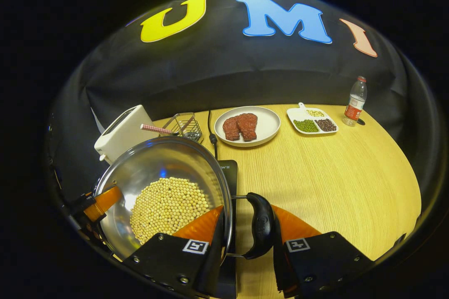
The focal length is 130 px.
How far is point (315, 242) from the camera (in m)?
0.057
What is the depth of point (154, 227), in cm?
14.9
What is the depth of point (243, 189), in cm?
28.1
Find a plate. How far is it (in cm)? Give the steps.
Location: (268, 126)
Edges: (214, 126), (279, 126)
Span in pixels = 279 - 214 = 65 px
Actual span ≈ 20.5 cm
Depth = focal length * actual span / span in pixels = 130 * 20.5 / 65 = 41.0 cm
